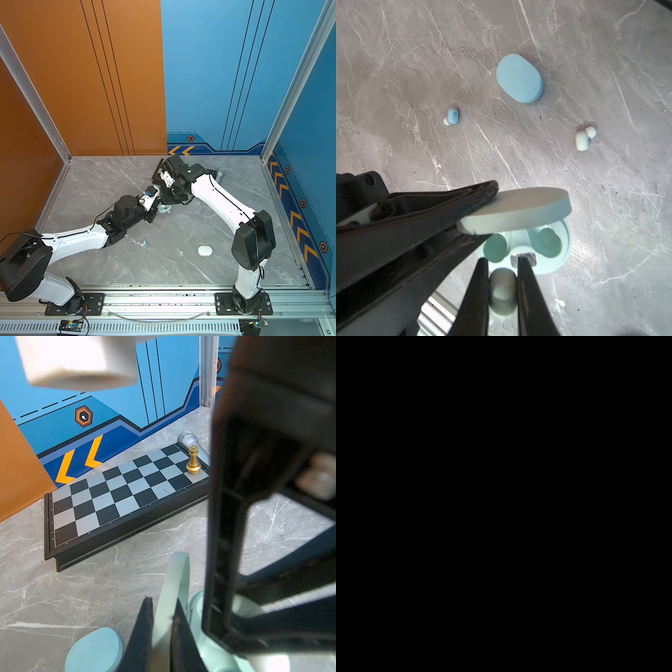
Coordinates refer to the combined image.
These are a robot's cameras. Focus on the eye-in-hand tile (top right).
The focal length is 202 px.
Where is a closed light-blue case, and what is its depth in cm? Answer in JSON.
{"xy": [520, 78], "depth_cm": 23.2}
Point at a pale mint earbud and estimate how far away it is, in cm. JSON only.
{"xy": [503, 289], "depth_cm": 8.3}
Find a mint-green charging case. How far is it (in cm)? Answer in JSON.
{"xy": [560, 258], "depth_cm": 11.8}
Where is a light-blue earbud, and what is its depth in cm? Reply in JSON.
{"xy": [453, 116], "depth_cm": 28.6}
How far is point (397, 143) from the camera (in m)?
0.35
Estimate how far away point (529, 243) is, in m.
0.12
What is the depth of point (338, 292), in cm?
8.4
